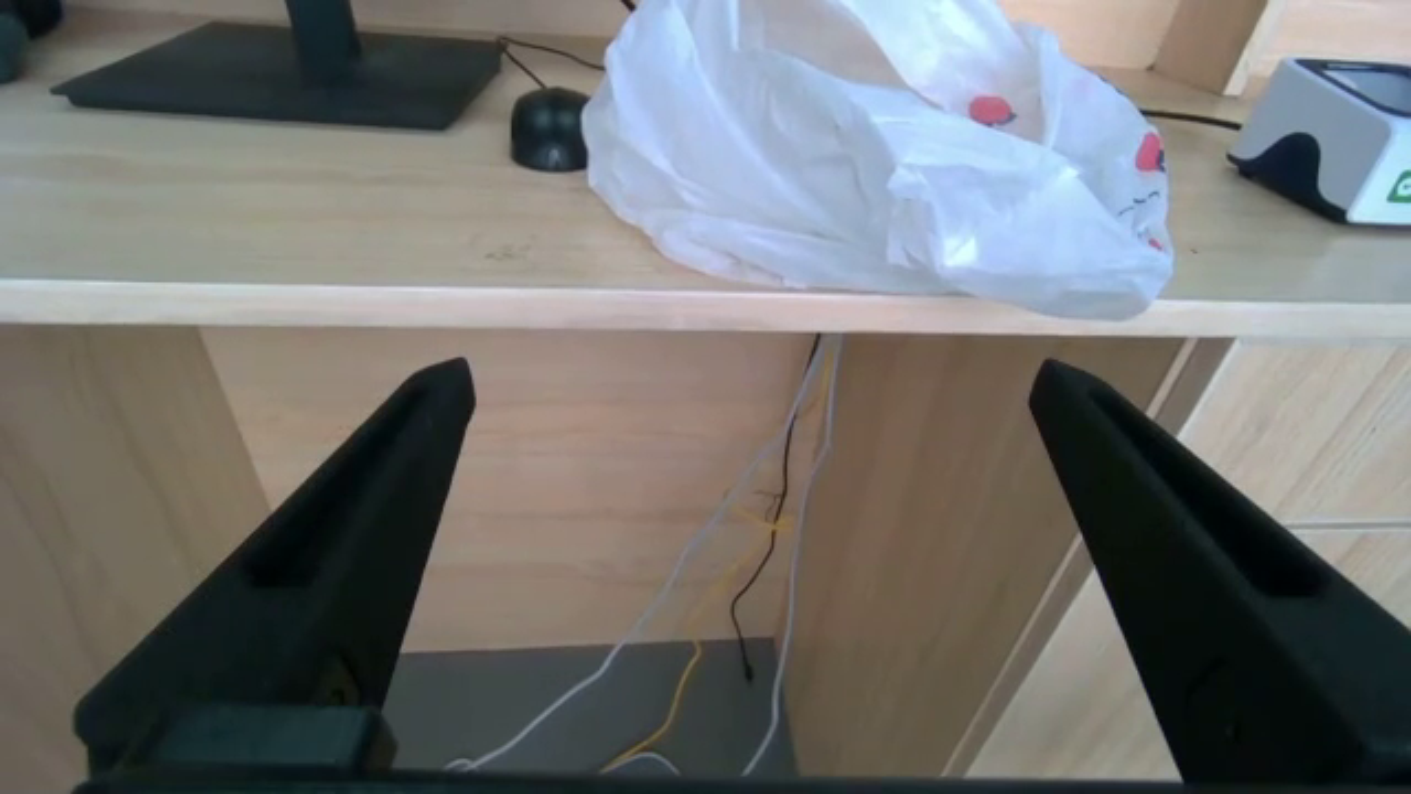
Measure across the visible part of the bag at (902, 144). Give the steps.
True span ≈ 28.2 cm
Opposite edges: (587, 110), (1166, 173)
Span in the image = √((1166 - 587)² + (173 - 110)²) = 582 px
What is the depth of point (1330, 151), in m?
0.405
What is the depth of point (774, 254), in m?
0.288
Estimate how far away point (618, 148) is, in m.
0.334
